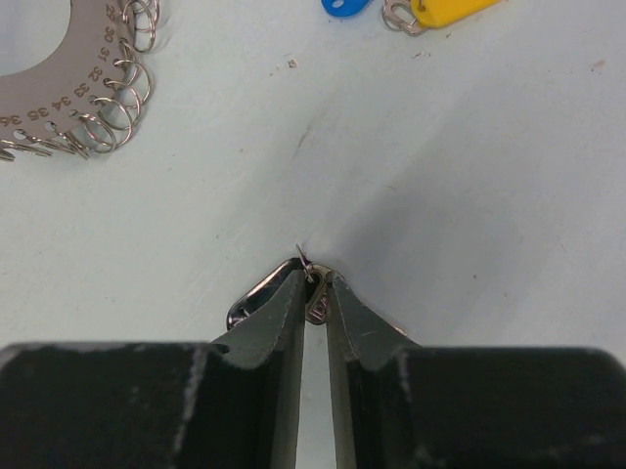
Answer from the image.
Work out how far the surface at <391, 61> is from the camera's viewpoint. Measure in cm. 17
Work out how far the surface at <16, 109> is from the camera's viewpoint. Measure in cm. 18
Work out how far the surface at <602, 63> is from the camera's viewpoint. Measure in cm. 16
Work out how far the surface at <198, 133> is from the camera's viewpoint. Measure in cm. 18
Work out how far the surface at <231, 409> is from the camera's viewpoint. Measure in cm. 5
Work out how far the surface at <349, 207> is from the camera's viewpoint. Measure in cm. 17
